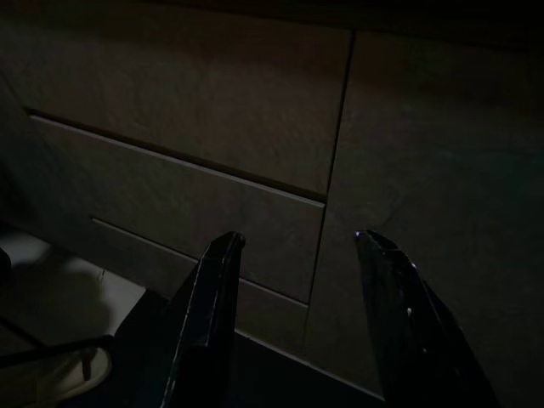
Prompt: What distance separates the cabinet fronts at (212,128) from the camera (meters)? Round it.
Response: Around 0.38 meters.

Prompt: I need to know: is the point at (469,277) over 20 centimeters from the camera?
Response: yes

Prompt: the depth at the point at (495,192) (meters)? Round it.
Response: About 0.29 meters.

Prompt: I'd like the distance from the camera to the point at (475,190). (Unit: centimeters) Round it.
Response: Its depth is about 30 centimeters.

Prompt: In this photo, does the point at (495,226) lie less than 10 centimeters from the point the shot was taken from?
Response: no

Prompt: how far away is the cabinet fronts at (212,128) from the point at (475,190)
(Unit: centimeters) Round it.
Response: Best guess: 27 centimeters.

